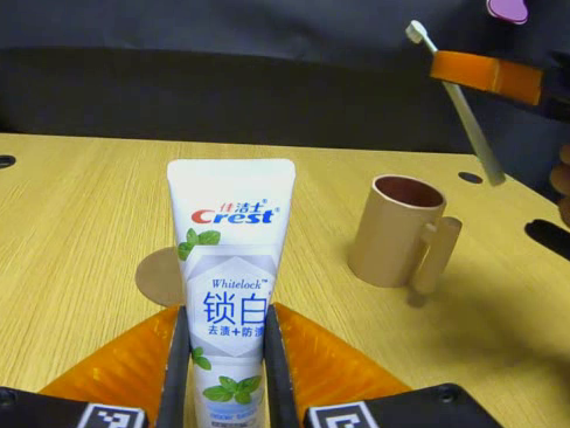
Operator: Pick the farther one: the tan cup @ [400, 233] or the spot at pixel [459, 282].
A. the spot at pixel [459, 282] B. the tan cup @ [400, 233]
Robot: A
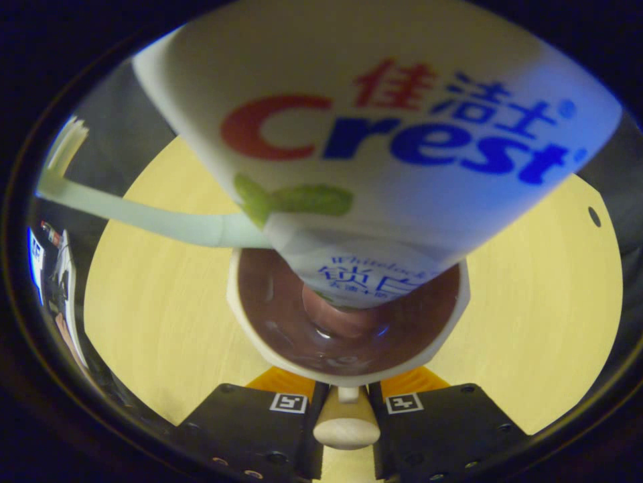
Operator: Pick the farther one: the spot at pixel [201, 256] or the spot at pixel [485, 335].
A. the spot at pixel [201, 256] B. the spot at pixel [485, 335]
Robot: A
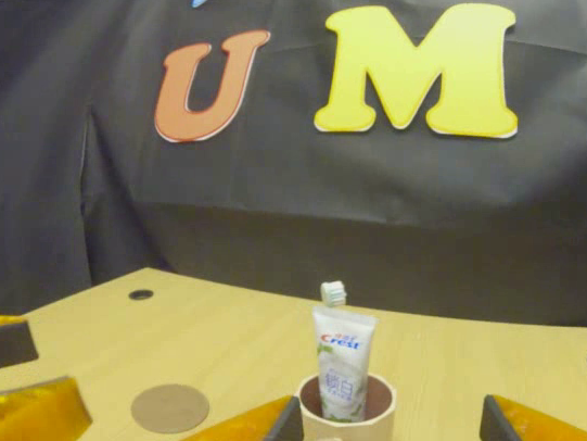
Operator: Pick the farther one: the spot at pixel [205, 269] or the spot at pixel [487, 424].
A. the spot at pixel [487, 424] B. the spot at pixel [205, 269]
Robot: B
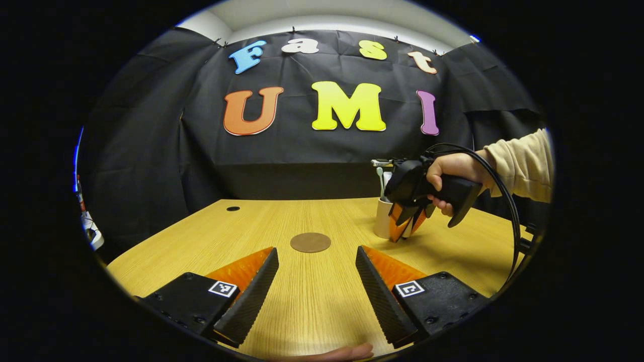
Operator: Pick the farther one: the table @ [251, 226] or the cup @ [382, 221].
A. the cup B. the table
Robot: B
